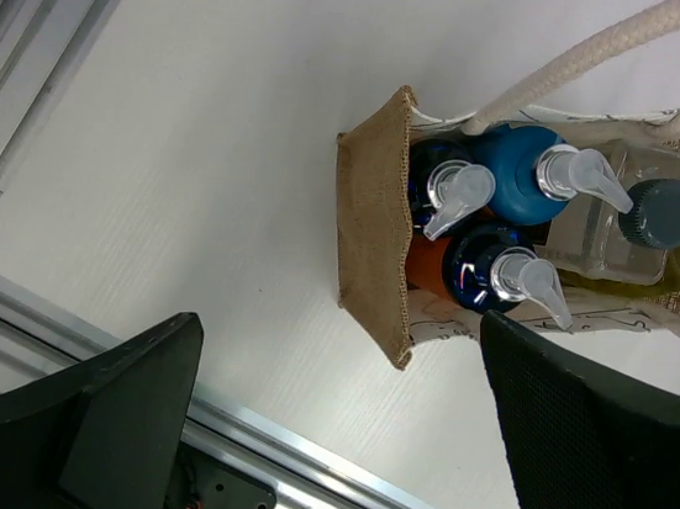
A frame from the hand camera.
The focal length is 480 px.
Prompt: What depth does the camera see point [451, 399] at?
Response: 16.7 in

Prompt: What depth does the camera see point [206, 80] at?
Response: 14.3 in

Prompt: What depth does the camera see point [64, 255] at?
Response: 14.2 in

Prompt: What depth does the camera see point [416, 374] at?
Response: 16.4 in

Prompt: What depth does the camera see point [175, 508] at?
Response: 12.0 in

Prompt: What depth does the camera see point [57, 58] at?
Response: 14.2 in

